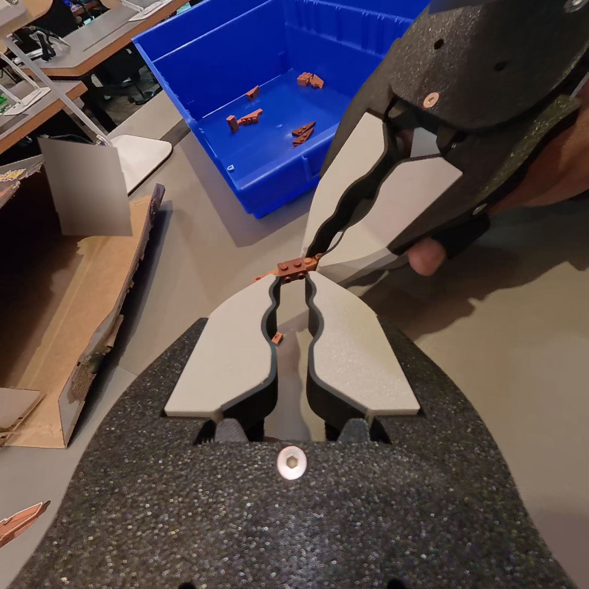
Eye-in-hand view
For my depth test, please say which of the spot at x=221, y=351 and the plate @ x=313, y=263 is the farther object.
The plate @ x=313, y=263.
The torn cardboard box @ x=63, y=302 is how far from the camera in centimeters?
About 25.3 centimetres.
camera to the small reddish-brown brick @ x=294, y=269 distance pls
In centimeters, please.
About 14.4 centimetres.
Estimate how far from the lens the blue bin @ x=223, y=63 is. In centimeters, please.
About 35.0 centimetres.
Depth to the spot at x=130, y=59, please. In centimeters, please.
About 128.5 centimetres.
Compared with the spot at x=554, y=192, is the spot at x=199, y=36 farther from the camera? Write 1 for yes and 0 for no.
1
